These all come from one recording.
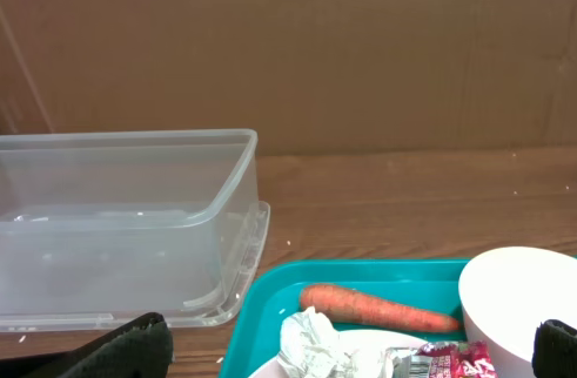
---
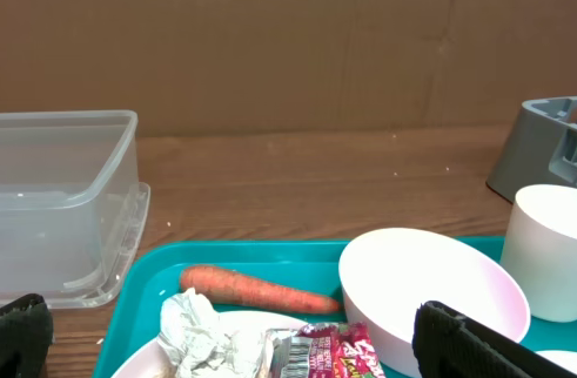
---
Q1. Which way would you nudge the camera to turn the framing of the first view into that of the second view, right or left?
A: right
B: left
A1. A

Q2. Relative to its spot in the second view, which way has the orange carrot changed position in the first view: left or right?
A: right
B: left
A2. A

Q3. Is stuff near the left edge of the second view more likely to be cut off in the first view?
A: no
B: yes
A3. A

